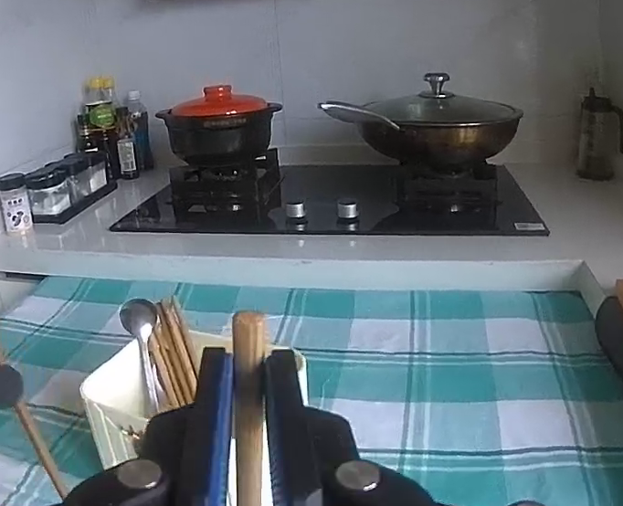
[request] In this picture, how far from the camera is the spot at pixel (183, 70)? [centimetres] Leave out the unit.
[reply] 131.9
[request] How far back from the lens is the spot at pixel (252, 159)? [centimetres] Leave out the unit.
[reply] 108.8
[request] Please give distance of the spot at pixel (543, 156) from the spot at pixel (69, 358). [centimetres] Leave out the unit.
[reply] 110.7
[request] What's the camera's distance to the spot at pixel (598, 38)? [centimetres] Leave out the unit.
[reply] 113.0
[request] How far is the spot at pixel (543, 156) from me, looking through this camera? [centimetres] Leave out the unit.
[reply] 125.5
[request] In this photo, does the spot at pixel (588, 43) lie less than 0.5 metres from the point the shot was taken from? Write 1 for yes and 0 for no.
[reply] 0
